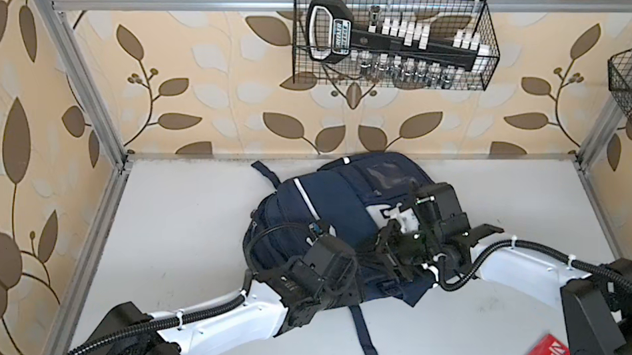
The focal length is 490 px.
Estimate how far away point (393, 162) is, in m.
1.138
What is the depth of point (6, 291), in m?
0.856
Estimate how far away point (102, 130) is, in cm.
119.1
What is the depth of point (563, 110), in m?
1.159
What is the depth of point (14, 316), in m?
0.867
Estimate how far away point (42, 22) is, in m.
0.959
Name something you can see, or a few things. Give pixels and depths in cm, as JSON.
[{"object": "socket set black rail", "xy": [330, 35], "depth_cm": 88.1}]
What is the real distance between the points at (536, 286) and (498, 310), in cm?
40.1
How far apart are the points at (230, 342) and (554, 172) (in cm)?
96.9
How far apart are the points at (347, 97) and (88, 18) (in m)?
0.568
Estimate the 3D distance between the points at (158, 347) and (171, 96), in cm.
78.7
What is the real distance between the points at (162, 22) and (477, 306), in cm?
85.2
